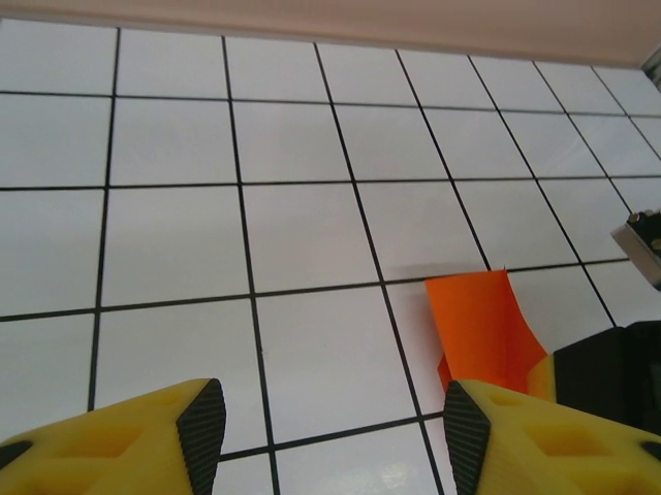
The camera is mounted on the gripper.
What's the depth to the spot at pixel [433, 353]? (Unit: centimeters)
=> 29.7 centimeters
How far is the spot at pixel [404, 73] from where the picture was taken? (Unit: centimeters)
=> 46.2 centimeters
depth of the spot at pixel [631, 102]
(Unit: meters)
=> 0.541 meters
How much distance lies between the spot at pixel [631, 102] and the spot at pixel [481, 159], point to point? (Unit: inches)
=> 11.7 inches
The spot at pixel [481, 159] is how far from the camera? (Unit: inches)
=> 16.4 inches
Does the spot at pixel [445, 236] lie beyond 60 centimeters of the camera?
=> no
